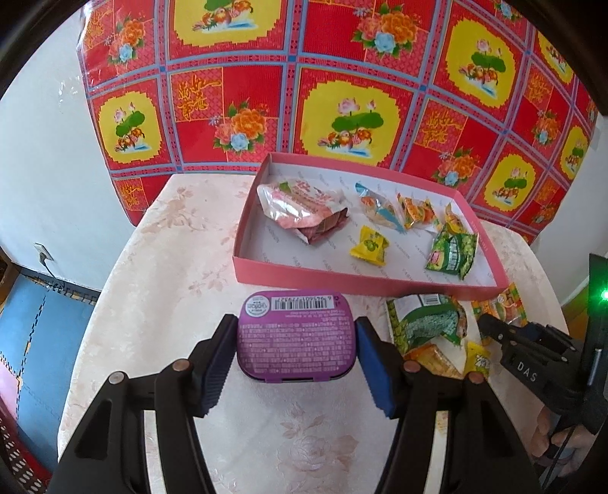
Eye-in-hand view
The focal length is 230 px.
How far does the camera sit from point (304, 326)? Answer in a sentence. The camera is 10.7 centimetres from point (304, 326).
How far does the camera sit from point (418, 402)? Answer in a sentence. The camera is 5.4 centimetres from point (418, 402).
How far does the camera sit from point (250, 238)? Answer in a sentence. The camera is 21.4 centimetres from point (250, 238).
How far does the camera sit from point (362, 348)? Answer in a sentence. The camera is 9.9 centimetres from point (362, 348).
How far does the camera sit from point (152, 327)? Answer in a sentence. The camera is 15.0 centimetres from point (152, 327).
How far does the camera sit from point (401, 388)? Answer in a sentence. The camera is 6.5 centimetres from point (401, 388).
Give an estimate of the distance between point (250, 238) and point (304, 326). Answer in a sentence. My estimate is 12.7 centimetres.
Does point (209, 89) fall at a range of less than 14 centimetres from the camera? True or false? False
